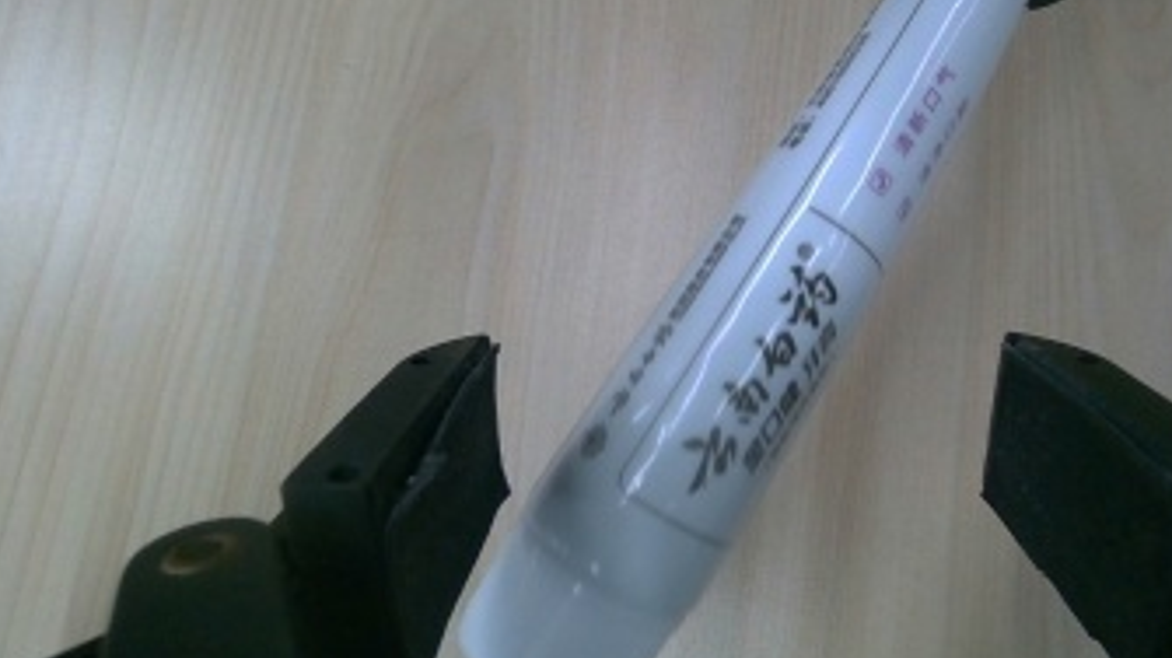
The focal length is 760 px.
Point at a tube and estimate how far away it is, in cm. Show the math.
Pixel: (648, 491)
Endpoints: (699, 257), (844, 342)
Apparent span = √((844 - 699)² + (342 - 257)²) = 168 px
True span ≈ 2.3 cm
Depth = focal length · true span / apparent span = 760 · 2.3 / 168 = 10.4 cm
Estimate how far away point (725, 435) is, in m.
0.10
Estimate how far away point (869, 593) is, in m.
0.17
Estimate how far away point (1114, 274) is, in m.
0.17
